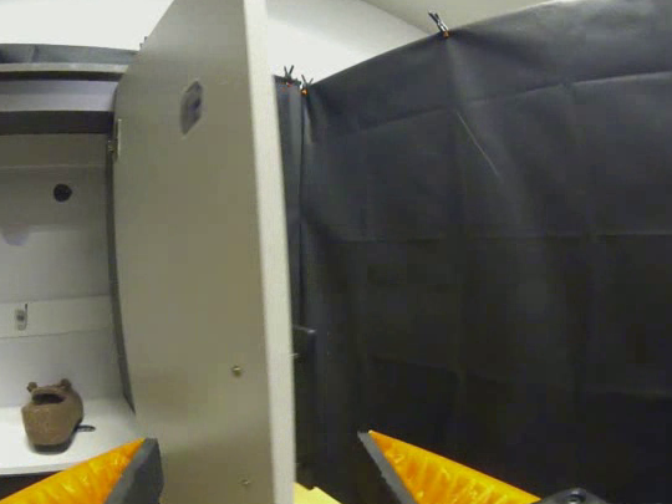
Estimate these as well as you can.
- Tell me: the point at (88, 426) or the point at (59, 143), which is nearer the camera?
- The point at (88, 426).
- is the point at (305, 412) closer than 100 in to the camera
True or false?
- True.
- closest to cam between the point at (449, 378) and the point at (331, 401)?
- The point at (449, 378).
